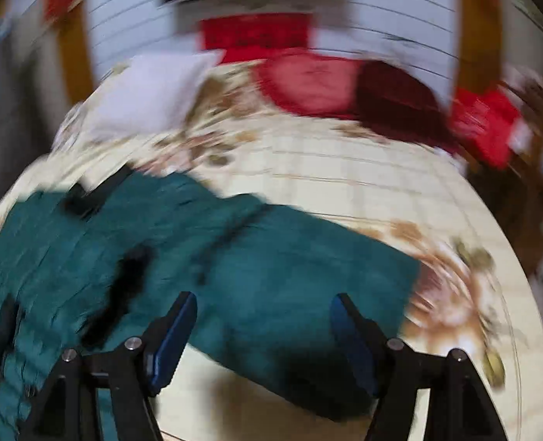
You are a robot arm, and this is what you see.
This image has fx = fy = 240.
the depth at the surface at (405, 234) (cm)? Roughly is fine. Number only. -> 28
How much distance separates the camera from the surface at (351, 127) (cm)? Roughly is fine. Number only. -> 67
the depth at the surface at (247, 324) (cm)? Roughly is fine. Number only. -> 16
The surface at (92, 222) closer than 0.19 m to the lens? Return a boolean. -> false
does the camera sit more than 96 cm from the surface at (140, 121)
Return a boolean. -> false
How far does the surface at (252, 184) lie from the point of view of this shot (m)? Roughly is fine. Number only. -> 0.37
